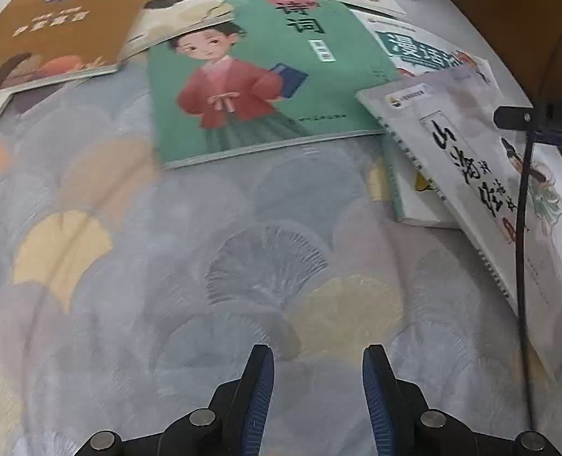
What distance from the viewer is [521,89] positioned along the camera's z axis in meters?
0.305

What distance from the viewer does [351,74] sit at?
8.07 inches

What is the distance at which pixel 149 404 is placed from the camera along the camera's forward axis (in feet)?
0.392

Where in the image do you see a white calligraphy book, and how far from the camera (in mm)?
(494, 187), 189 mm

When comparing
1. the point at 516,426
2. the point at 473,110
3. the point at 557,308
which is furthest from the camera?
the point at 473,110

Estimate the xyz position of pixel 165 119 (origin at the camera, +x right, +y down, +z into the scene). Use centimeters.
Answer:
(-6.3, -5.9, 16.9)

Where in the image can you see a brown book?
(55, 22)

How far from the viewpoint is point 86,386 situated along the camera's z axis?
0.116 meters

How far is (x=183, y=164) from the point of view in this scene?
16.1cm

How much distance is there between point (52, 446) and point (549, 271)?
30.8 centimetres

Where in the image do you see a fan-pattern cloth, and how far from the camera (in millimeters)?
(110,253), 139 millimeters

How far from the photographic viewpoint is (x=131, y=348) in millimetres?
127

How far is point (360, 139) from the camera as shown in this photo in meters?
0.190

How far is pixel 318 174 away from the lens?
17.5 cm

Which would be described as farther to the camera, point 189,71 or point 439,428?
point 189,71

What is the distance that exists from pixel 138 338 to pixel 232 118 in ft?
0.389

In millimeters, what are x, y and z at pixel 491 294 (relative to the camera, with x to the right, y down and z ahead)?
(125, 38, 170)

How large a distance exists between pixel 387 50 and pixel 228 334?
230 millimetres

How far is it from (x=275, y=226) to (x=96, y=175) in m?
0.095
